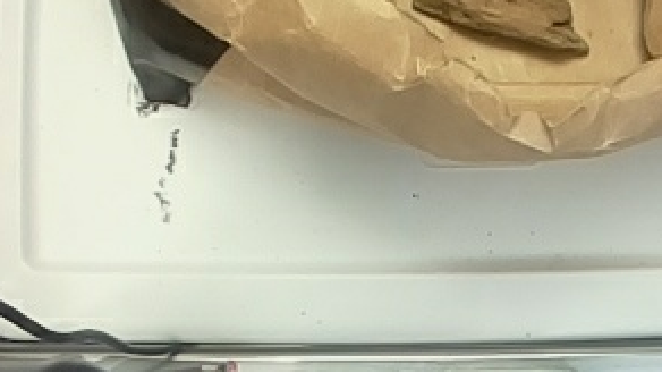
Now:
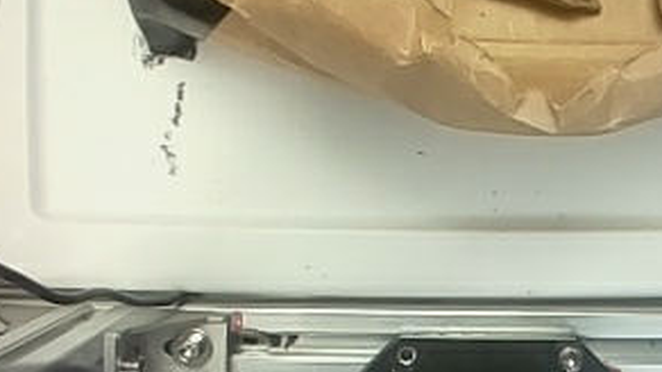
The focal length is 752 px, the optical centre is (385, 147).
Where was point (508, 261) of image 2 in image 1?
[506, 303]
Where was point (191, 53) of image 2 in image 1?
[186, 99]
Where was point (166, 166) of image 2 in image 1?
[160, 214]
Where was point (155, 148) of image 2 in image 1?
[149, 196]
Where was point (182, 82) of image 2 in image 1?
[176, 129]
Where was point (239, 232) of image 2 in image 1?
[233, 278]
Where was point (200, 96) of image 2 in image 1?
[194, 142]
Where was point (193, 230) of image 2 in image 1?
[187, 277]
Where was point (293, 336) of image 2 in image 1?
out of view
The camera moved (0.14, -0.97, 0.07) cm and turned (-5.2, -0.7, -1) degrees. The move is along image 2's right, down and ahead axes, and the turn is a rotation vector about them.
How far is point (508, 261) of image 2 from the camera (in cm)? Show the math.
Match in image 1: (506, 303)
Lens distortion: small
Corrected for the turn = (506, 303) rotated by (5.2, 0.7, 1) degrees = (511, 235)
Disparity in y = 235 − 261 = -26 px
Pixels from centre = 235 − 147 = 88 px
Depth = (focal length × move down − pixels from centre × move ahead) ÷ disparity = (752 × (-0.97) − 88 × 0.07) ÷ (-26) = (-729.44 − 6.16) ÷ (-26) = -735.6 ÷ (-26) = 28.3 cm
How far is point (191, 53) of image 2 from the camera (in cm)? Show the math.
Match in image 1: (186, 99)
Lens distortion: small
Corrected for the turn = (186, 99) rotated by (5.2, 0.7, 1) degrees = (195, 27)
Disparity in y = 27 − 53 = -26 px
Pixels from centre = 27 − 147 = -120 px
Depth = (focal length × move down − pixels from centre × move ahead) ÷ disparity = (752 × (-0.97) − (-120) × 0.07) ÷ (-26) = (-729.44 − (-8.4)) ÷ (-26) = -721.04 ÷ (-26) = 27.7 cm
